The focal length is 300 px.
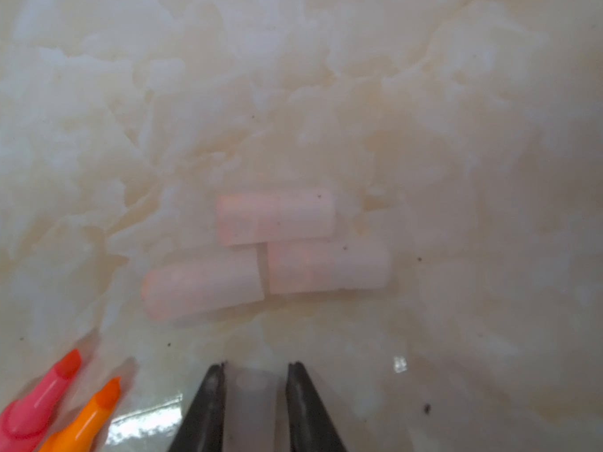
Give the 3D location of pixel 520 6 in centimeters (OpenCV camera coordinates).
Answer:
(7.4, -7.1, 11.2)

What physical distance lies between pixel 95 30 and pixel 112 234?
7.1 centimetres

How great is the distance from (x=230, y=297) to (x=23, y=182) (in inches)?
3.34

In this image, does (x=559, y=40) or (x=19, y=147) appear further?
(x=559, y=40)

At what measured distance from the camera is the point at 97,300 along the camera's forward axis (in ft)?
0.31

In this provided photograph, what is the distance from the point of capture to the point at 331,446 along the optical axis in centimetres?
6.6

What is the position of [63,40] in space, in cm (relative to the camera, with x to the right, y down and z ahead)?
(-8.8, -6.5, 9.5)

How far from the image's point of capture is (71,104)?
0.09 metres

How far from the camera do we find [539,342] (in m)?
0.11

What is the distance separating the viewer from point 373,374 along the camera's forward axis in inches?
4.06

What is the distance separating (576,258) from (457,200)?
0.04 m

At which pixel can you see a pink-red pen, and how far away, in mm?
(33, 409), 81 mm

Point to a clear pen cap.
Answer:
(252, 400)

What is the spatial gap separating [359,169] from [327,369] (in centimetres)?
6.3

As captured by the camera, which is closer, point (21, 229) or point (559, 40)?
point (21, 229)

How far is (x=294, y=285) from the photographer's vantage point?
0.10 metres

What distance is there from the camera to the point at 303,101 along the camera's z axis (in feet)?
0.34

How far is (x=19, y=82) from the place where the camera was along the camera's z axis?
9.2 cm
